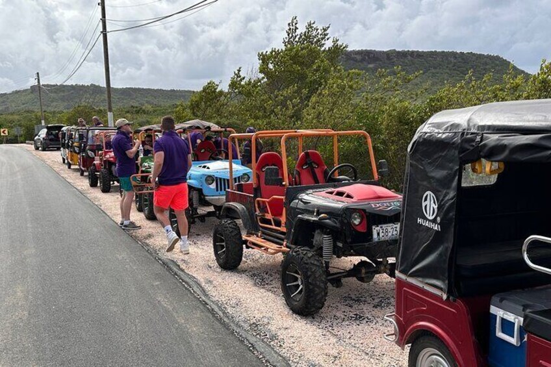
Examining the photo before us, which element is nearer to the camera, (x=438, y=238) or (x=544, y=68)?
(x=438, y=238)

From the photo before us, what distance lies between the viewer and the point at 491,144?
2645 mm

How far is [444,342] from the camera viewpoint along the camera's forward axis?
9.94 feet

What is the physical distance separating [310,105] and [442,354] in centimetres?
1115

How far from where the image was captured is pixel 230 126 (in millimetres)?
21328

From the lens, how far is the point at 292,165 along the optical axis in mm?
11781

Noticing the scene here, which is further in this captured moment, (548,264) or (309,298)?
(309,298)

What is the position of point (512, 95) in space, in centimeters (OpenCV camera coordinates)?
(409, -151, 842)

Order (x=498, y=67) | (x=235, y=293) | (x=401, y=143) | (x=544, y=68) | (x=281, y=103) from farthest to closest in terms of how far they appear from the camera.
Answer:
(x=498, y=67)
(x=281, y=103)
(x=401, y=143)
(x=544, y=68)
(x=235, y=293)

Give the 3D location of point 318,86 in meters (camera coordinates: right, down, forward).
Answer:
(1.82, -4.15, 20.91)

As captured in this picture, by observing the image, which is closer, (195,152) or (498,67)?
(195,152)

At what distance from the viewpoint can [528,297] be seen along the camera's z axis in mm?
2848

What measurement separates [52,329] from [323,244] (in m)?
2.94

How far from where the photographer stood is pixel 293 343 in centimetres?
454

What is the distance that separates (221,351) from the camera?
445 cm

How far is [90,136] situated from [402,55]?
53.7 meters

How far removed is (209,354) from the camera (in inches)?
173

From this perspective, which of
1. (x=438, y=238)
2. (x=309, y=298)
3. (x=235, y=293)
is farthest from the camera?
(x=235, y=293)

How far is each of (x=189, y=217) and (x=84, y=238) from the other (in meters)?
1.97

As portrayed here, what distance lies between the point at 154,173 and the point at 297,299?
3348mm

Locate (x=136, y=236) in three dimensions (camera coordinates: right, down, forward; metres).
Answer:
(-2.62, 1.00, 9.19)

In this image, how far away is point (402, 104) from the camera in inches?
401

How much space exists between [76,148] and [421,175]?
765 inches
